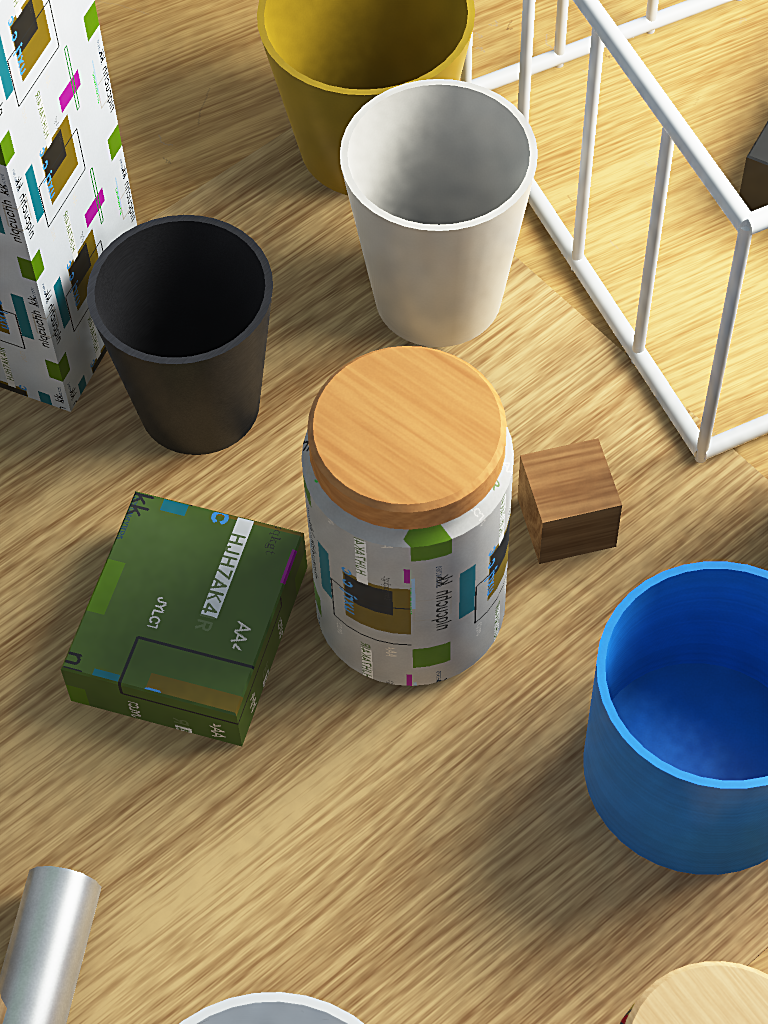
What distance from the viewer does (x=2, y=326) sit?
2.777 ft

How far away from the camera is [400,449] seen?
2.349ft

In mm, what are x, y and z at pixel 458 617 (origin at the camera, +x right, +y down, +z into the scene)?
(27, 38, 771)

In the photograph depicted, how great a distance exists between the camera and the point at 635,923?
764 millimetres

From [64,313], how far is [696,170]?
0.257 metres

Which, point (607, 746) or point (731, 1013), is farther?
point (607, 746)

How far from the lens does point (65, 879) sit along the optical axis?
74.9cm

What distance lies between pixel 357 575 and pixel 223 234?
0.548ft

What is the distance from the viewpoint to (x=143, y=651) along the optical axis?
793mm

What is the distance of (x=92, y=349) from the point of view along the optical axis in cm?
88.3

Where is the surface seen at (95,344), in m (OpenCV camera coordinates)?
(-0.120, -0.070, 0.884)

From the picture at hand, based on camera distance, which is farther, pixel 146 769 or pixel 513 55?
pixel 513 55

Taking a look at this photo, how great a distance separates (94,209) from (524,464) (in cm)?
19.6

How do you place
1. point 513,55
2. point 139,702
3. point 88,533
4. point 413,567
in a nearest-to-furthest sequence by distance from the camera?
point 413,567 < point 139,702 < point 88,533 < point 513,55

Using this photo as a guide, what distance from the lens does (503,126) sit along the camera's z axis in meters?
0.852

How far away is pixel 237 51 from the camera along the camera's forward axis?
988 mm

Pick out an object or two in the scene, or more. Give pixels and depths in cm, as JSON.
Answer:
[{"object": "block", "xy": [569, 500], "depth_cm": 81.9}, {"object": "jar", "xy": [408, 513], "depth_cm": 70.6}]

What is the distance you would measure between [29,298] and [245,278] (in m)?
0.085
